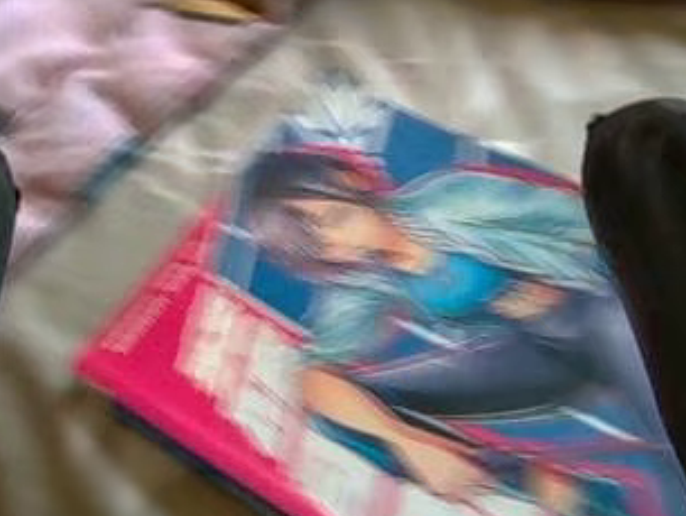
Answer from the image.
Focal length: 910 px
How far do you reckon pixel 637,301 is from pixel 487,454 (inches)? Roughly is fine. Number only.
7
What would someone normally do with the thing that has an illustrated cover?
It looks like a book or magazine, which is normally used for reading.
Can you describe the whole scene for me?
A glossy item that looks like a book or magazine lies on rumpled beige fabric, its cover showing an illustrated dark-haired figure in a pale teal jacket and blue top, with a bright pink-red strip along one edge. Pinkish-lilac fabric is bunched up in the upper left corner. Dark gripper fingers come in at the left and right edges, and the picture is rather blurry.
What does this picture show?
It shows a blurry view of what looks like a book or magazine with a colourful illustrated cover lying on rumpled fabric, with dark gripper fingers at the sides.
